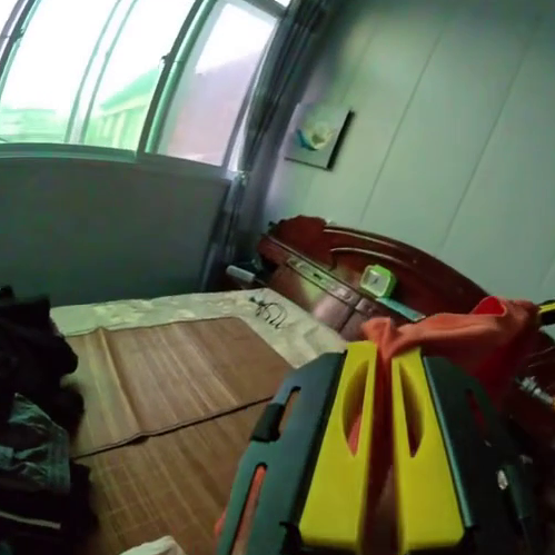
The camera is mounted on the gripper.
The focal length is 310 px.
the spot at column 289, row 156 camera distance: 3.33 meters
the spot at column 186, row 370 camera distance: 1.62 meters
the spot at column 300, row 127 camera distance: 3.23 meters
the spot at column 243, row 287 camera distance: 3.13 meters
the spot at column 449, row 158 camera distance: 2.07 meters
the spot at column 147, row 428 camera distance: 1.18 meters
